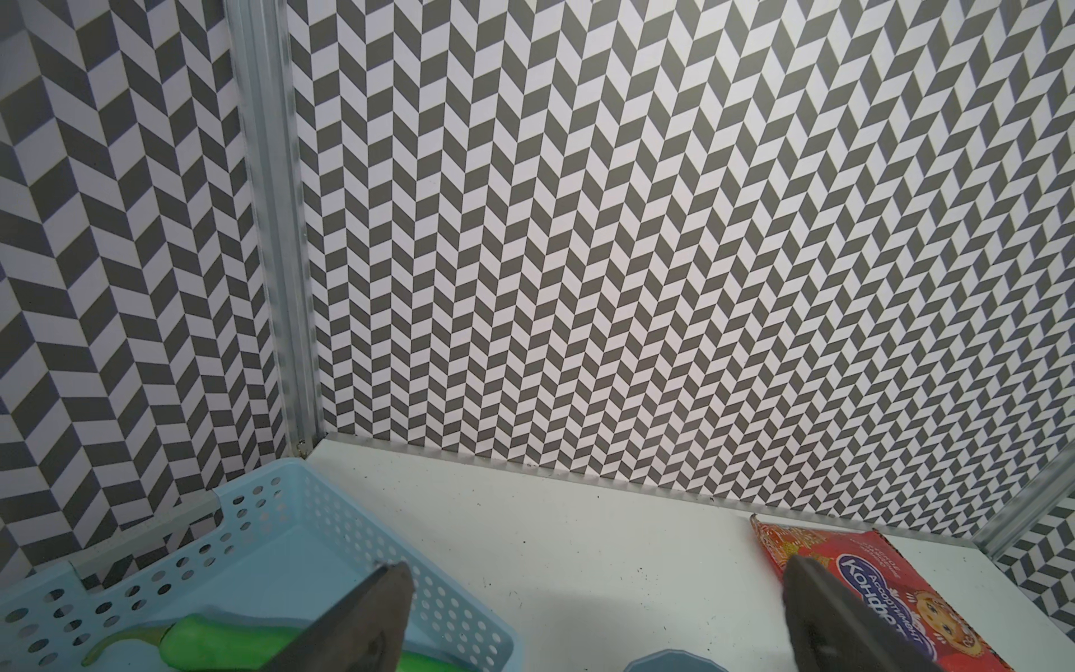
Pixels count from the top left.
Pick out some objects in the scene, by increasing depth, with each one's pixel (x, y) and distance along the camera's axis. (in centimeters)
- green chili pepper: [194, 643]; 28.9 cm
- blue plastic basket: [288, 545]; 39.3 cm
- red snack package: [867, 563]; 51.2 cm

